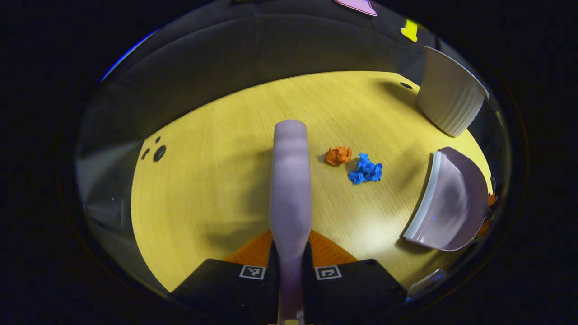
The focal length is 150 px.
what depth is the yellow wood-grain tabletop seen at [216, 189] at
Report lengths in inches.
Roughly 7.4 inches.
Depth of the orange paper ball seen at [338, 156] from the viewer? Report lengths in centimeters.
Roughly 18.4 centimeters from the viewpoint.
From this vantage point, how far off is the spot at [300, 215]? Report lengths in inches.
About 4.1 inches from the camera.
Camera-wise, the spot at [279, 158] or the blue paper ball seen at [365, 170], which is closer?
The spot at [279, 158] is nearer.
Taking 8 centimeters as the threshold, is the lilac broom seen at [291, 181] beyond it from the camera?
yes
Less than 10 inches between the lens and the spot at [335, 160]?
yes
